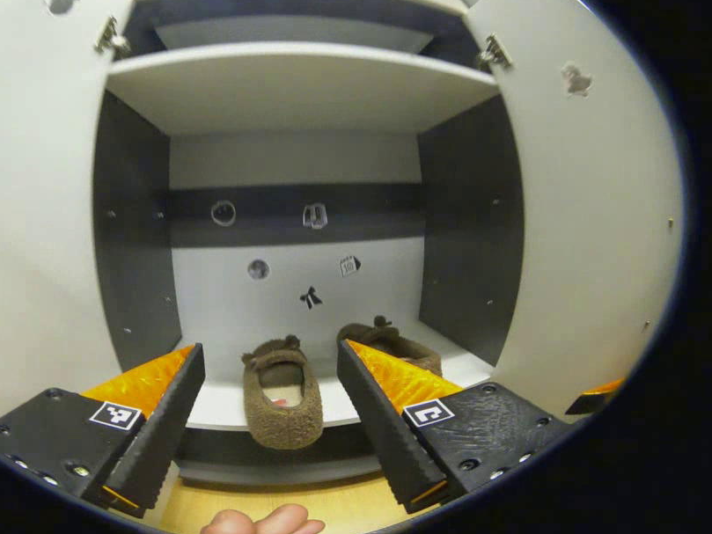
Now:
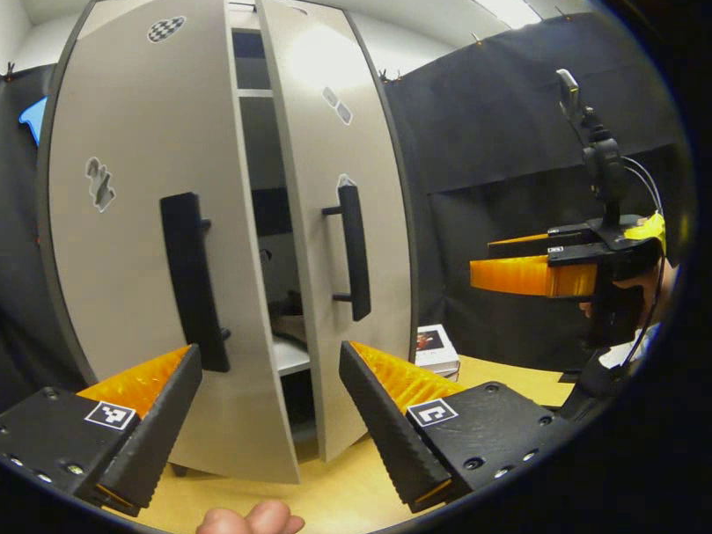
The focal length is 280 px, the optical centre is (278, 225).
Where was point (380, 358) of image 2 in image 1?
on the gripper
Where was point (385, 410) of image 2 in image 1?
on the gripper
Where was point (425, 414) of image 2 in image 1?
on the gripper
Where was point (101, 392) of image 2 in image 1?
on the gripper
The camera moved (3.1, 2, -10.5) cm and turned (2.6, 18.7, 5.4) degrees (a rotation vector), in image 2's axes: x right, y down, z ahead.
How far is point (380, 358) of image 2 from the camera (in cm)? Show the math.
Same point in image 1: it moves with the camera, so can't triangulate
Estimated depth ≈ 11.9 cm
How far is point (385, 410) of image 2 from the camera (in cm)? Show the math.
Same point in image 1: it moves with the camera, so can't triangulate
Estimated depth ≈ 7.7 cm
